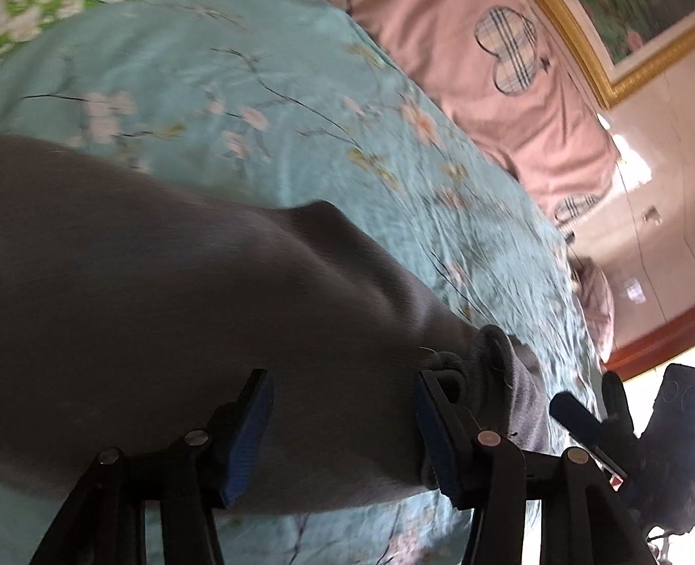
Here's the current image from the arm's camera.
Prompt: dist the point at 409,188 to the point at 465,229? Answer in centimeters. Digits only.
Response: 9.8

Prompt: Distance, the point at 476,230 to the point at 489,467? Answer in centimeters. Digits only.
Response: 40.5

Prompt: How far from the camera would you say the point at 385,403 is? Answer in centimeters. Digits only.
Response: 15.9

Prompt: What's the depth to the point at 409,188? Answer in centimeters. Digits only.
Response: 36.3

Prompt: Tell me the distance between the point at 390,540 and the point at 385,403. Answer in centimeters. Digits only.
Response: 9.9

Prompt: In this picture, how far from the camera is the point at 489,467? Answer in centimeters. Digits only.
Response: 6.4

